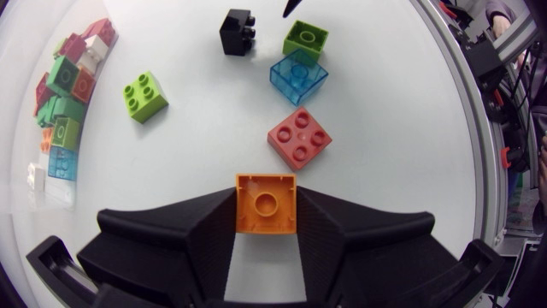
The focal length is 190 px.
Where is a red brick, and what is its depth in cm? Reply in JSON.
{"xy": [299, 138], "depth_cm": 12.5}
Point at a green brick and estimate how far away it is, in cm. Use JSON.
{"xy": [307, 39], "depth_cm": 15.3}
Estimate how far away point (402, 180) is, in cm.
13.5
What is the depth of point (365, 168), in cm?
13.8
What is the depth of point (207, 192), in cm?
13.1
